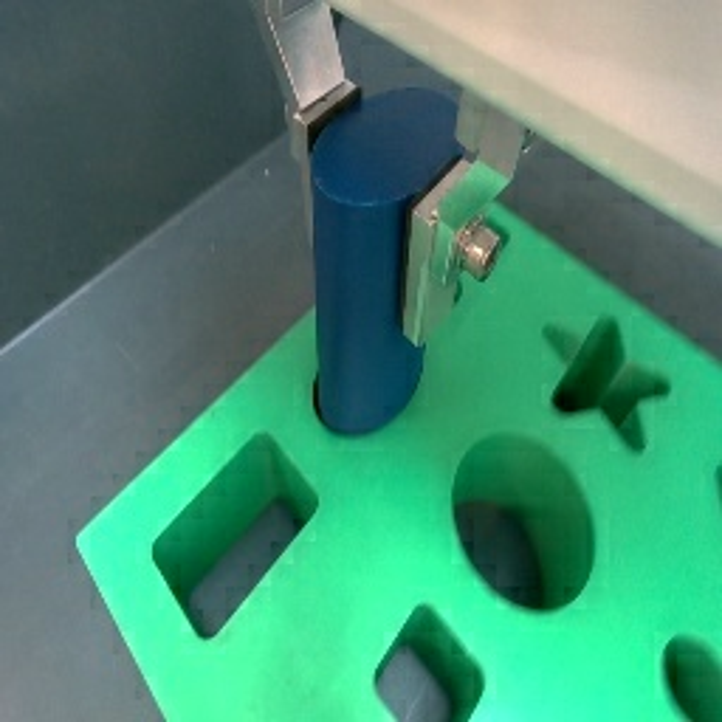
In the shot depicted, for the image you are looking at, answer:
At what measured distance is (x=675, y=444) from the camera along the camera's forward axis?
0.18 metres

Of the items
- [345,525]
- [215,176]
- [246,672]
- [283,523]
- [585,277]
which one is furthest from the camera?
[215,176]

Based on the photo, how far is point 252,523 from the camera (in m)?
0.20

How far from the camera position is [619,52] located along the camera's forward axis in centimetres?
6.2

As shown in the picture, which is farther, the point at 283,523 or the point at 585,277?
the point at 585,277

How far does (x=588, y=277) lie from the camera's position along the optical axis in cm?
22.0

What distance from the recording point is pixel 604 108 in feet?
0.22

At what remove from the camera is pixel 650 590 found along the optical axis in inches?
5.91

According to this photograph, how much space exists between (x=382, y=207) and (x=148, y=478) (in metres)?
0.12

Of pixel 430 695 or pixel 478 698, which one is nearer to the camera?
pixel 478 698

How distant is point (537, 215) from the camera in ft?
0.97

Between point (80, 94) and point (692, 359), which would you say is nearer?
point (692, 359)

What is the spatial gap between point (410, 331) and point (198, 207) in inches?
9.12

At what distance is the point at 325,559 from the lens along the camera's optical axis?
150mm

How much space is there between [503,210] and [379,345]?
13.9cm

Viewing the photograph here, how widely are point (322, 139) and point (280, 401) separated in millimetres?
85

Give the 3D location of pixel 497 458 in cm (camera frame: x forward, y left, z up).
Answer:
(18.4, -6.1, -3.1)

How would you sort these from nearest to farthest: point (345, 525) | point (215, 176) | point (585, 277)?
point (345, 525) < point (585, 277) < point (215, 176)

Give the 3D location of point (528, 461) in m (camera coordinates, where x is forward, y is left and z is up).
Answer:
(0.181, -0.073, -0.031)

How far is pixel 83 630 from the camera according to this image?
0.594 feet

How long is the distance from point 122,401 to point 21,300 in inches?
3.16

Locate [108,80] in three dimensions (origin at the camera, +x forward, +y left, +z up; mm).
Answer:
(244, 137, 118)
